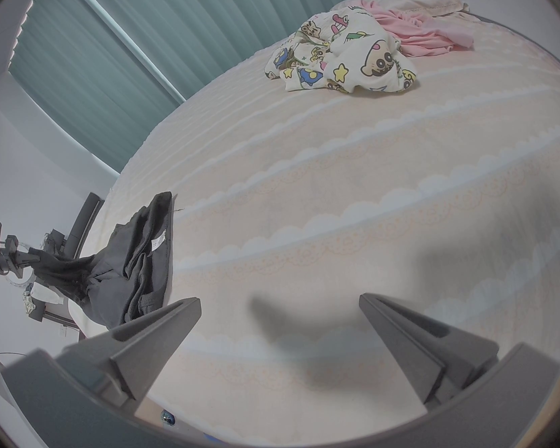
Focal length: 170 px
more distant of the surface at (242,293) / the surface at (165,277) - The surface at (165,277).
shallower of the surface at (134,177) and the surface at (428,148) - The surface at (428,148).
distance the surface at (165,277) to the surface at (388,106) - 0.31 meters.
lens-to-surface at (407,337) distance - 0.05 meters.
camera depth of the surface at (388,106) - 0.14 meters.
camera-to-surface at (169,173) distance - 0.32 meters.
